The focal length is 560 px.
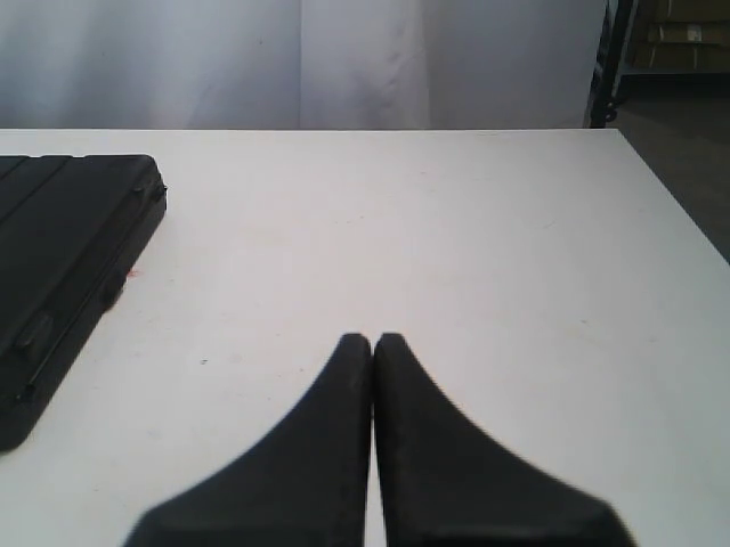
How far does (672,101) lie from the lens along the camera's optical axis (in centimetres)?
260.6

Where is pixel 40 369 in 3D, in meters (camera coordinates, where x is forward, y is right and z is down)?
(0.322, -0.183, 0.068)

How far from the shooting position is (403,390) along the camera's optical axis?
90mm

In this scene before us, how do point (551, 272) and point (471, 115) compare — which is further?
point (471, 115)

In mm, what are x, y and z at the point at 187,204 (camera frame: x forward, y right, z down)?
(533, -166, -43)

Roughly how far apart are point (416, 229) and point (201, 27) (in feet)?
1.517

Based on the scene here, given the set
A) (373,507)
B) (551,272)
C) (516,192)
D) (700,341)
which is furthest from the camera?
(516,192)

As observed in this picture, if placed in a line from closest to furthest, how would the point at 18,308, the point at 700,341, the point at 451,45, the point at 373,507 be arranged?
the point at 373,507
the point at 18,308
the point at 700,341
the point at 451,45

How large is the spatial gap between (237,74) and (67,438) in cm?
57.9

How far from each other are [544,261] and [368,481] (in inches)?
14.68

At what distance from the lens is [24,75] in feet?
2.574

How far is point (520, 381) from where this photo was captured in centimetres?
34.8

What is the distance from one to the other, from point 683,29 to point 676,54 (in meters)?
0.110

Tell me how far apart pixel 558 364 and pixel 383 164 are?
0.307m

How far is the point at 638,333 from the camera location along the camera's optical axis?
38.1cm

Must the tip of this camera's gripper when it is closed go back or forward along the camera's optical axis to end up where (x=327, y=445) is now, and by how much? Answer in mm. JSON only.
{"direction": "back", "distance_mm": 47}

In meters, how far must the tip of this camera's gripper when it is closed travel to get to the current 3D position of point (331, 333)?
0.268

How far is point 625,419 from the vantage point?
1.061ft

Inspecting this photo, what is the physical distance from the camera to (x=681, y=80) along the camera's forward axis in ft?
8.987

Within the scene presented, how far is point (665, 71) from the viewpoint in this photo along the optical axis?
260.7 centimetres

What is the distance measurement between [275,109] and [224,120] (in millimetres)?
77

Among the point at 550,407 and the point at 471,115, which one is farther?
the point at 471,115

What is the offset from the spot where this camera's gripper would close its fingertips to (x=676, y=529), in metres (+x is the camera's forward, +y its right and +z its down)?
(0.150, 0.148, 0.100)

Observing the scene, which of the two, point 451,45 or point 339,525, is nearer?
point 339,525

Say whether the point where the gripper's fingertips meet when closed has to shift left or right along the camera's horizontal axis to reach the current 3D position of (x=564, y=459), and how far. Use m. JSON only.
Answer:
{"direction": "right", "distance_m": 0.105}

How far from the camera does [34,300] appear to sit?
330 mm

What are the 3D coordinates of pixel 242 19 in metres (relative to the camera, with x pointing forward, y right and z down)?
(0.747, -0.160, -0.303)
